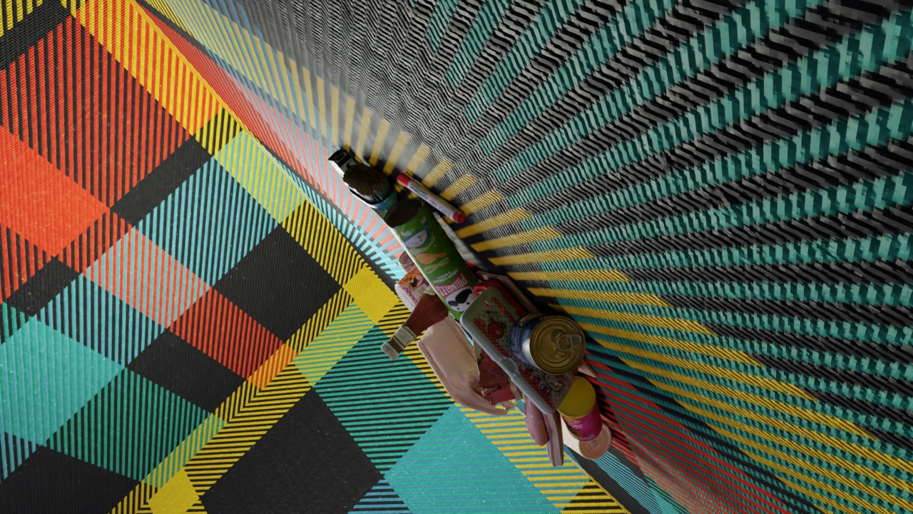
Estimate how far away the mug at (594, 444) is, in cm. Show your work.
Edge pixels: (562, 436), (611, 436)
Actual size across the view: about 10.2 cm
Size in the image = 611 - 562 = 49 px
Focal length: about 650 px
Depth = focal length * actual size / size in the image = 650 * 10.2 / 49 = 135.3 cm
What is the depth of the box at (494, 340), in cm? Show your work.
Edge pixels: (473, 300), (564, 398)
Actual size across the view: about 20.1 cm
Size in the image = sqrt((564 - 473)^2 + (398 - 300)^2) = 134 px
Depth = focal length * actual size / size in the image = 650 * 20.1 / 134 = 97.5 cm
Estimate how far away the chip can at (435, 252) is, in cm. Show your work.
Edge pixels: (398, 200), (470, 304)
Actual size across the view: about 20.0 cm
Size in the image = sqrt((470 - 398)^2 + (304 - 200)^2) = 126 px
Depth = focal length * actual size / size in the image = 650 * 20.0 / 126 = 103.2 cm
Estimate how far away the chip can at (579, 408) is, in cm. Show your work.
Edge pixels: (570, 386), (598, 435)
Actual size across the view: about 10.0 cm
Size in the image = sqrt((598 - 570)^2 + (435 - 386)^2) = 56 px
Depth = focal length * actual size / size in the image = 650 * 10.0 / 56 = 116.1 cm
